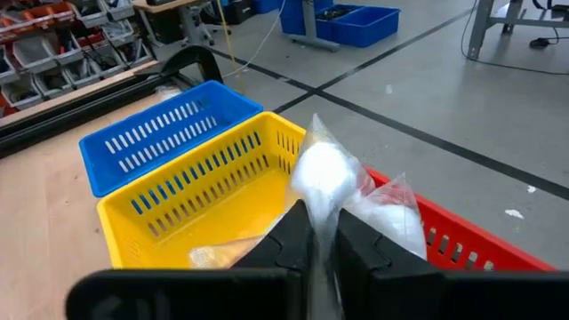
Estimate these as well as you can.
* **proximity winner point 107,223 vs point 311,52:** Point 107,223.
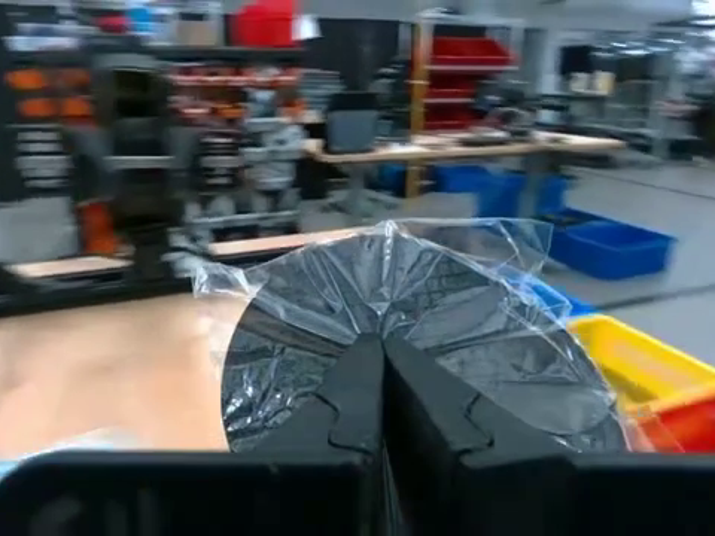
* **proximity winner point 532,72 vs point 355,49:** Point 355,49.
